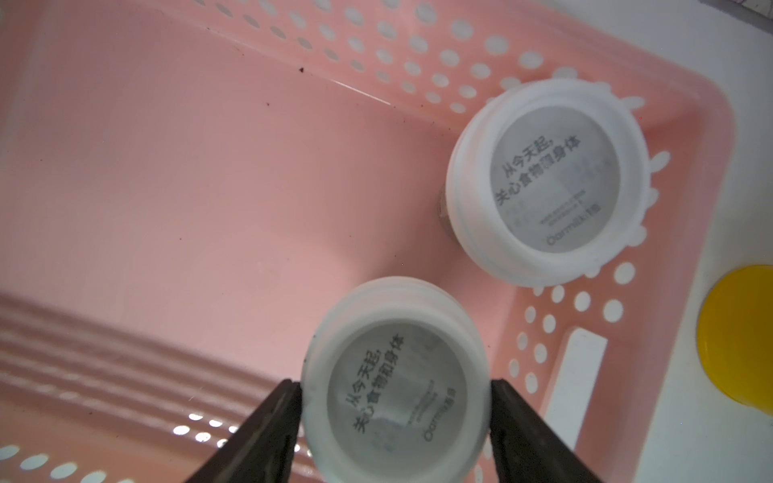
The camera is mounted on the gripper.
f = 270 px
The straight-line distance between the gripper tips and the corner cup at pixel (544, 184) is 90 millimetres.
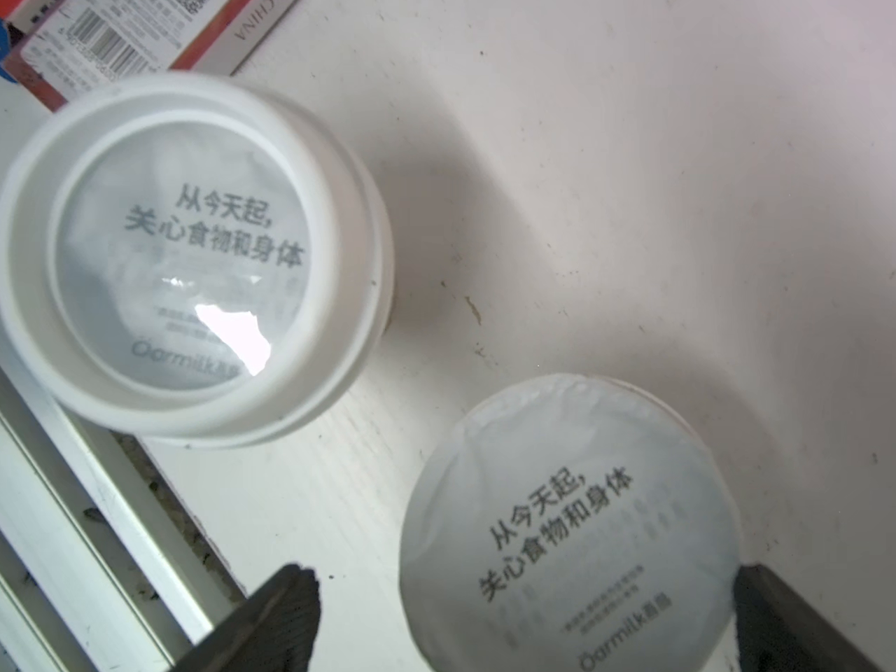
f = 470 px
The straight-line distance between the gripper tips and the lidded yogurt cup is 95 millimetres.
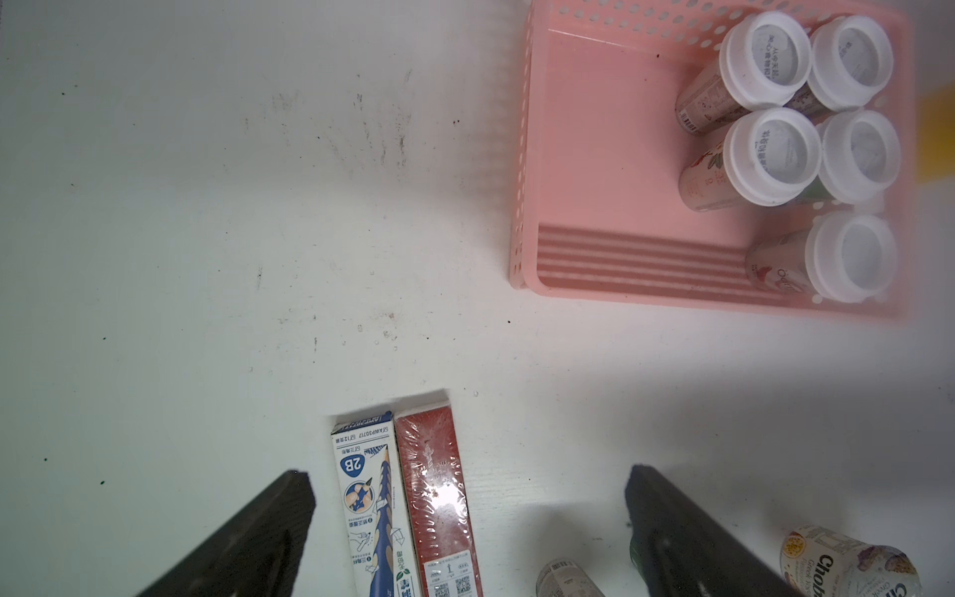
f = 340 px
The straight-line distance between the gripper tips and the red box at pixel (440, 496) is 205 millimetres.
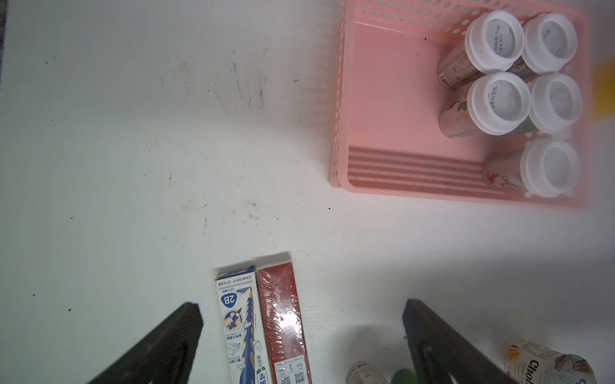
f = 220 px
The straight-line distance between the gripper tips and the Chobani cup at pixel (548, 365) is 418 millimetres.
